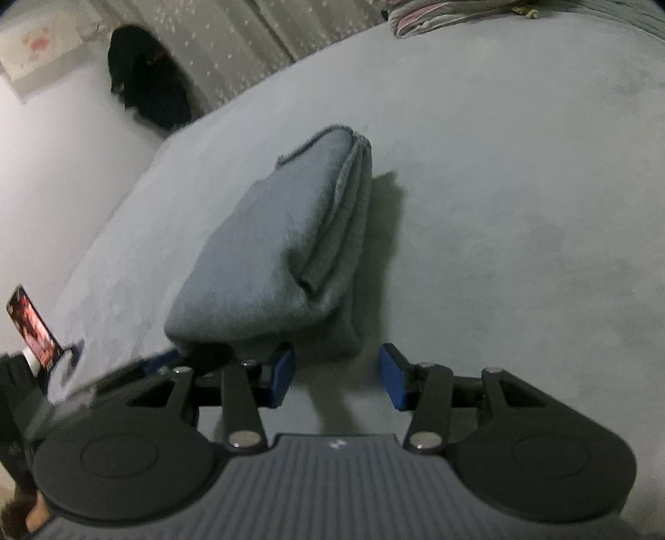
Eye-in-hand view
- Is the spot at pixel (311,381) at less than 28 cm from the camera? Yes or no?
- Yes
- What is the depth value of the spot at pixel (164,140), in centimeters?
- 222.4 cm
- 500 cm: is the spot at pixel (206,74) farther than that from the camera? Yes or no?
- No
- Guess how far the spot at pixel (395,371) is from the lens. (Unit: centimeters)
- 10.3 cm
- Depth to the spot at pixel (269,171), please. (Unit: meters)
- 0.397 m
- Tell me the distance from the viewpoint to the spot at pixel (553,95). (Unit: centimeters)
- 21.7 cm
